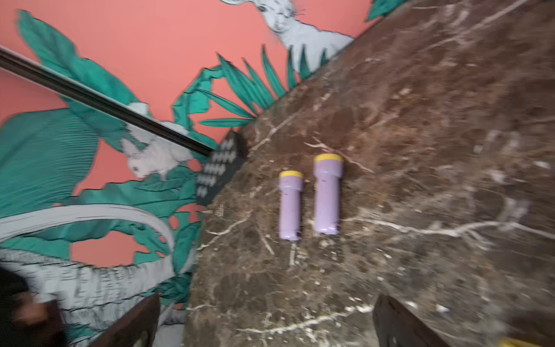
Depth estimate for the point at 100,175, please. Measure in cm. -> Estimated at 60.0 centimetres.
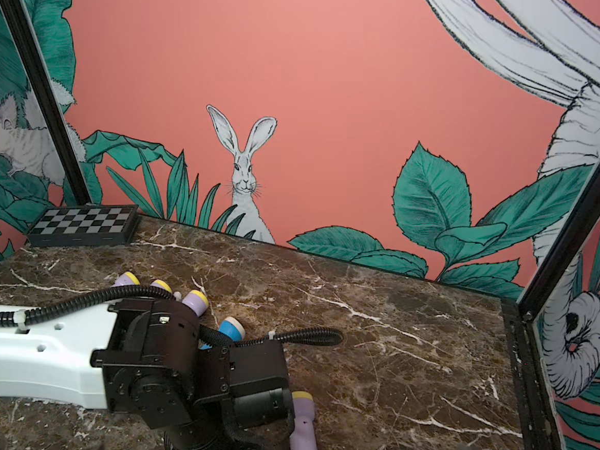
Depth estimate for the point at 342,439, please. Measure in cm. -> Estimated at 48.6 centimetres.
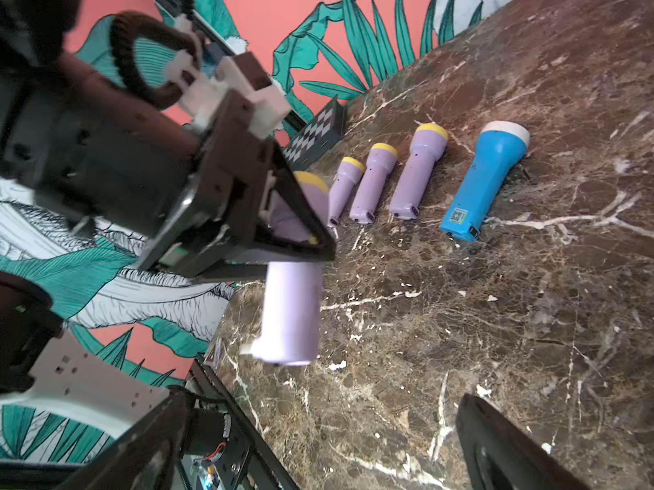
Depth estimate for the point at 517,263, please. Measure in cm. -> Estimated at 26.3 centimetres.
